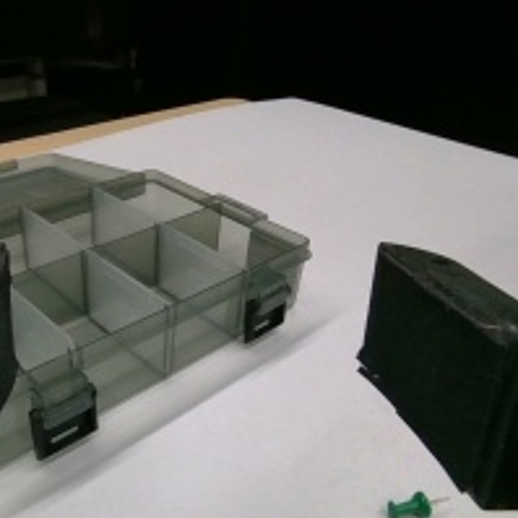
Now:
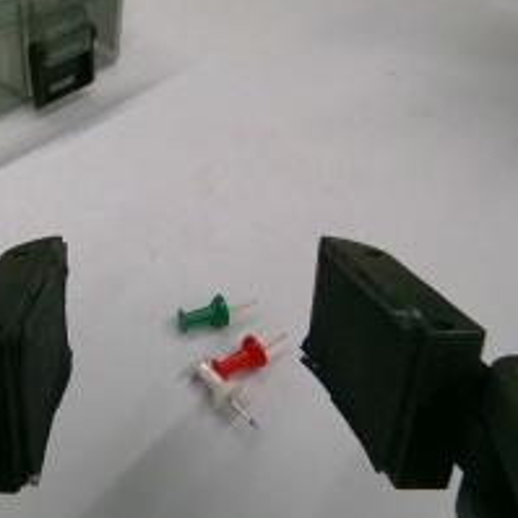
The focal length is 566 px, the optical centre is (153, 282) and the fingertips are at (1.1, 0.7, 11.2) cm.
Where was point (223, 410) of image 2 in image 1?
out of view
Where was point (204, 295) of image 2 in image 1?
[404, 491]
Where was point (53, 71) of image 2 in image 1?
[261, 317]
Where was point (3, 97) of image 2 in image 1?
[219, 335]
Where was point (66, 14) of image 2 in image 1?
[273, 280]
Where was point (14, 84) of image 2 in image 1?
[226, 326]
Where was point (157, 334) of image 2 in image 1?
out of view
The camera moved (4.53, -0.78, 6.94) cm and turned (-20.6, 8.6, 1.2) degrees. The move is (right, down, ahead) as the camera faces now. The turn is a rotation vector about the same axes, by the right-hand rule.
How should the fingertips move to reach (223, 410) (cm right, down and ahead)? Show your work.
Same point in image 1: out of view, so can't triangulate
Estimated depth ≈ 14.2 cm
Right of the camera = (x − centre x) × depth ÷ focal length = (223 − 153) × 14.2 ÷ 566 = 1.8 cm
Down from the camera = (y − centre y) × depth ÷ focal length = (410 − 282) × 14.2 ÷ 566 = 3.2 cm
Offset = (right, down, depth) − fingertips = (1.8, 3.2, 14.2) − (1.1, 0.7, 11.2) = (0.7, 2.5, 3.0) cm
Would the fingertips close on that exact spot? no
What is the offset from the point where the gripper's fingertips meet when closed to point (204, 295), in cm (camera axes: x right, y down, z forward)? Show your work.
Same point in image 1: (404, 491)
Lens distortion: small
Corrected for the turn = (404, 491) rotated by (20.6, -8.6, -1.2) degrees = (298, 270)
Shift in x = 298 − 204 = 94 px
Pixels from centre = 298 − 153 = 145 px
Depth = (focal length × move right − pixels from centre × move ahead) ÷ shift = (566 × 4.53 − 145 × 6.94) ÷ 94 = (2563.98 − 1006.3) ÷ 94 = 1557.68 ÷ 94 = 16.6 cm
Right of the camera = (x − centre x) × depth ÷ focal length = (204 − 153) × 16.6 ÷ 566 = 1.5 cm
Down from the camera = (y − centre y) × depth ÷ focal length = (295 − 282) × 16.6 ÷ 566 = 0.4 cm
Offset = (right, down, depth) − fingertips = (1.5, 0.4, 16.6) − (1.1, 0.7, 11.2) = (0.4, -0.3, 5.4) cm
Would the fingertips close on that exact spot? no
